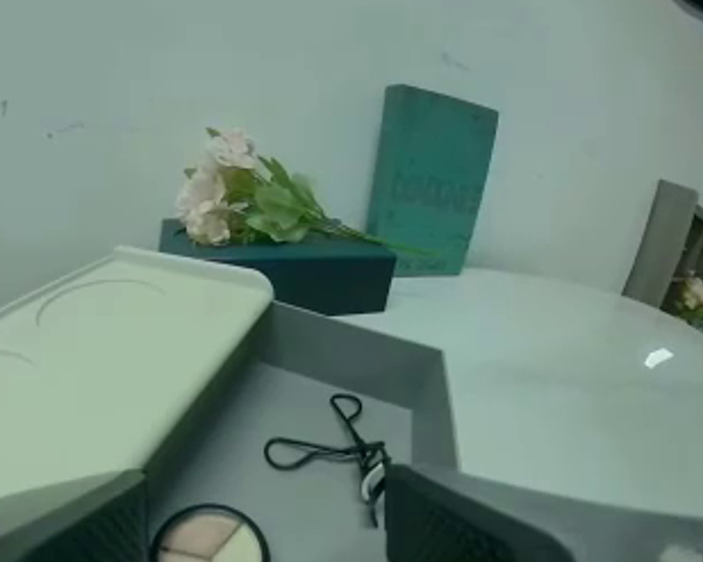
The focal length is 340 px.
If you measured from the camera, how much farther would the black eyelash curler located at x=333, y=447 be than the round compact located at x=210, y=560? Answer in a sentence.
The black eyelash curler located at x=333, y=447 sits 8.4cm further back.
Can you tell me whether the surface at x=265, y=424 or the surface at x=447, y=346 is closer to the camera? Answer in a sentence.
The surface at x=265, y=424 is nearer the lens.
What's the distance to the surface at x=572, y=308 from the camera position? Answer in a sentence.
The camera is 52.9cm from the surface at x=572, y=308.
